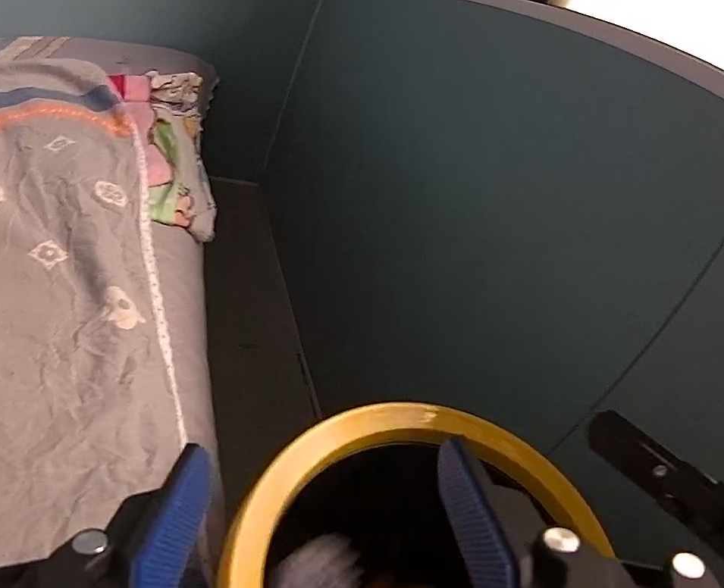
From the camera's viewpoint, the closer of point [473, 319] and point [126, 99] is point [473, 319].
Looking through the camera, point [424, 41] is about 759 millimetres away.
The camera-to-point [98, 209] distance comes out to 422 millimetres.
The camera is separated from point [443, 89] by 692 millimetres.
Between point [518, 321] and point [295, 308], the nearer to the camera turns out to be point [518, 321].
